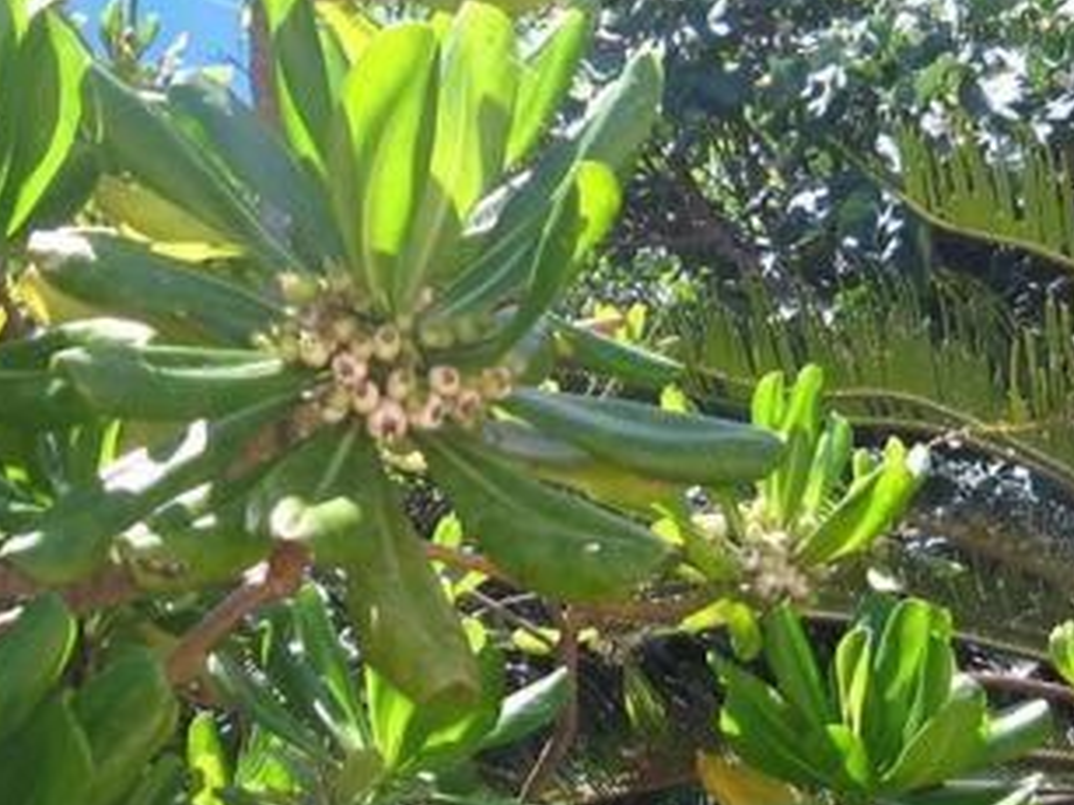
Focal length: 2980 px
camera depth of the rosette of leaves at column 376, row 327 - 969mm.
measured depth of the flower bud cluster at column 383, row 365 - 964mm.
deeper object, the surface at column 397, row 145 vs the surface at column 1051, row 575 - The surface at column 1051, row 575.
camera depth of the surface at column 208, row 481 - 955mm.
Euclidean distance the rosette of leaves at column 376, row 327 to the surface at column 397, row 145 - 62mm.
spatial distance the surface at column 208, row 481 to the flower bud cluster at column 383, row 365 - 67mm.
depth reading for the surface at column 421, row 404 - 960mm.
